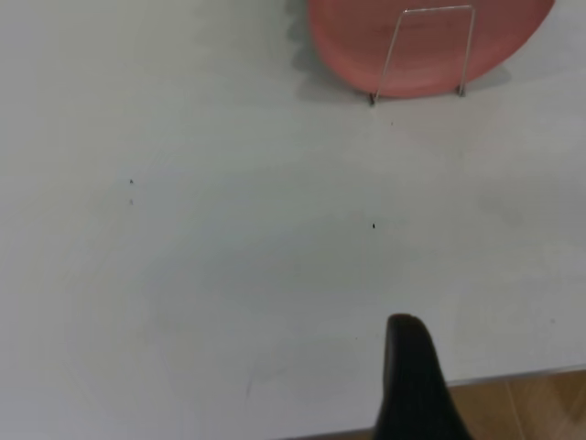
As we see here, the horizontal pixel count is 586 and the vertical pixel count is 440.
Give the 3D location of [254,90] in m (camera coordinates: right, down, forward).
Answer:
(-0.043, -0.130, 0.536)

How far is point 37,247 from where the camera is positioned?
0.470 metres

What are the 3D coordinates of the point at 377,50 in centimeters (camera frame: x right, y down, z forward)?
(6.9, -15.6, 49.9)

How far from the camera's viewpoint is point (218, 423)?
403 mm

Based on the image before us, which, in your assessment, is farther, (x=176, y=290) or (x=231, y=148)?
(x=231, y=148)

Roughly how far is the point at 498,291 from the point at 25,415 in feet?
1.196

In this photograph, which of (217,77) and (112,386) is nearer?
(112,386)

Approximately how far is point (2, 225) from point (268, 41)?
0.299 metres

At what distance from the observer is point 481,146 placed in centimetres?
49.8

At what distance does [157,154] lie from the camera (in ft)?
1.664

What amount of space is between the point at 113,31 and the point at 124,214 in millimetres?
213

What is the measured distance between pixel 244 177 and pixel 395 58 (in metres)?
0.172

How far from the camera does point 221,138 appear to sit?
0.512 m

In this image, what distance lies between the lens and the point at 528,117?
1.673 feet

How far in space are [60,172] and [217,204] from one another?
0.145 m

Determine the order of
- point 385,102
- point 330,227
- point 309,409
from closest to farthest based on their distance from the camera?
point 309,409 < point 330,227 < point 385,102

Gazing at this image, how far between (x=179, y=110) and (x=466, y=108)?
10.48 inches

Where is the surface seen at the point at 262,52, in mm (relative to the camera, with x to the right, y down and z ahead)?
(-36, -172, 556)

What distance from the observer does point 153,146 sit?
511 mm

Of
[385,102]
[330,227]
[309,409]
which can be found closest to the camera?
[309,409]

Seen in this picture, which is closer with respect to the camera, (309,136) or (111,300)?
(111,300)

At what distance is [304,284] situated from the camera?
0.447m

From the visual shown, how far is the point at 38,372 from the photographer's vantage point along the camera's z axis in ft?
1.391
